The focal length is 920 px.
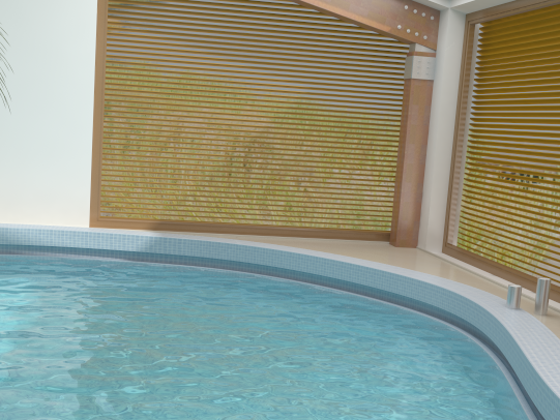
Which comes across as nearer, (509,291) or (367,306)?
(509,291)

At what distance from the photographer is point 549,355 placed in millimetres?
6211

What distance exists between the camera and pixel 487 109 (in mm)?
11491

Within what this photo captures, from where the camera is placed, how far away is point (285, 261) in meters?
10.5

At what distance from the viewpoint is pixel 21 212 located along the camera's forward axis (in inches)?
457

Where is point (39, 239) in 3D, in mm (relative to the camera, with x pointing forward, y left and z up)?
(10922, 2864, -354)

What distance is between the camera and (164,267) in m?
10.8

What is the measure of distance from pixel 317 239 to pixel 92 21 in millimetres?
3991

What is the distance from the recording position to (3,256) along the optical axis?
10801 mm

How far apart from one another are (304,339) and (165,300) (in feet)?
5.96

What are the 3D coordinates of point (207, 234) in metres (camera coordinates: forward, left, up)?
(12.03, 0.95, -0.32)

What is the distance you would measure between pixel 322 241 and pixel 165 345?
17.6ft

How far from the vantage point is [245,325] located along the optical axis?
8.00 m

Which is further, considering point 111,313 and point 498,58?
point 498,58

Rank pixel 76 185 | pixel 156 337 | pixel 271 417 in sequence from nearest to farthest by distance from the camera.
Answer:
pixel 271 417 → pixel 156 337 → pixel 76 185

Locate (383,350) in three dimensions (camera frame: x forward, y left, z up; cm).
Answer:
(744, -85, -115)

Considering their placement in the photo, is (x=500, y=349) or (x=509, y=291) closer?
(x=500, y=349)

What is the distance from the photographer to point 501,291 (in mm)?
9230

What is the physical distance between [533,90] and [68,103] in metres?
5.59

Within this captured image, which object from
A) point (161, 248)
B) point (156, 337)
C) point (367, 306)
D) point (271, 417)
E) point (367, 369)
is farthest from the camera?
point (161, 248)

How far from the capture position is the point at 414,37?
11.9 metres

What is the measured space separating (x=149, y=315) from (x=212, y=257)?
2.81 m

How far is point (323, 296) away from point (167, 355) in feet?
10.3
